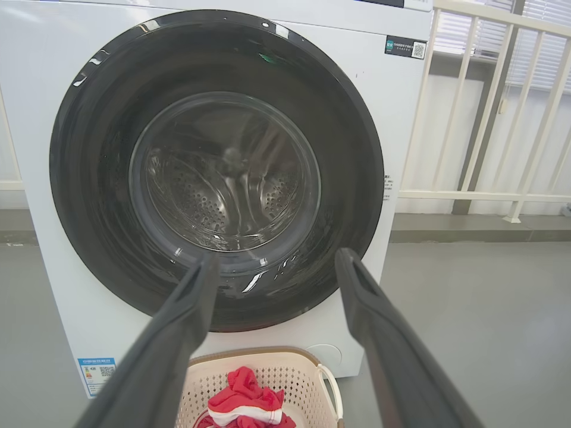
**Question:** Estimate how far from the lens the door at 85,179 is.
A. 0.225 meters
B. 0.405 meters
C. 0.070 meters
D. 0.125 meters
**Answer:** B

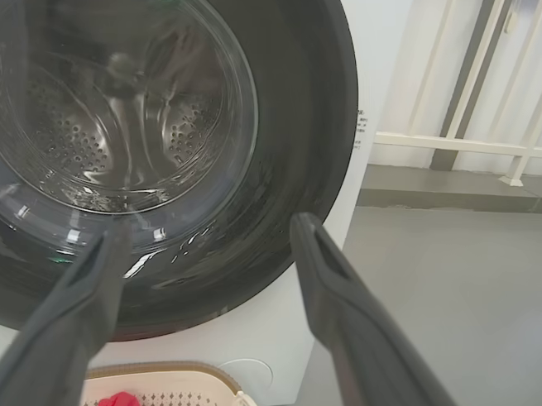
**Question:** Estimate how far from the lens the drum at 66,140 is.
A. 0.739 meters
B. 1.306 meters
C. 0.419 meters
D. 2.307 meters
**Answer:** C

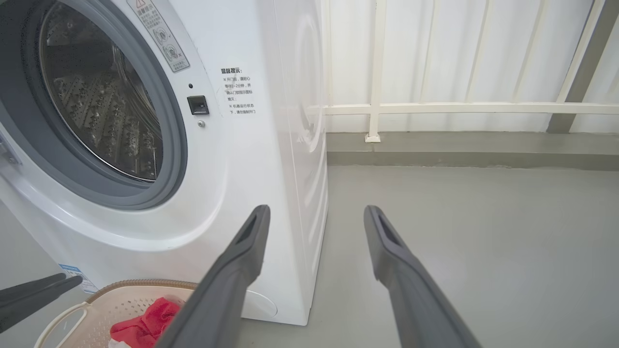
**Question:** Estimate how far from the lens the steel drum at 106,111 is.
A. 0.288 meters
B. 0.600 meters
C. 1.252 meters
D. 2.612 meters
**Answer:** B

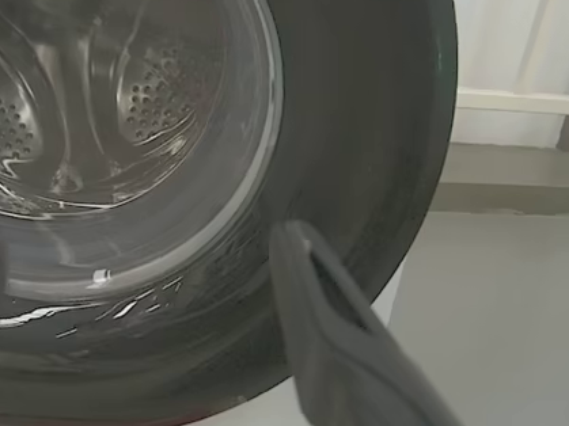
**Question:** Estimate how far from the lens the spot at 135,8 is.
A. 0.437 meters
B. 0.270 meters
**Answer:** A

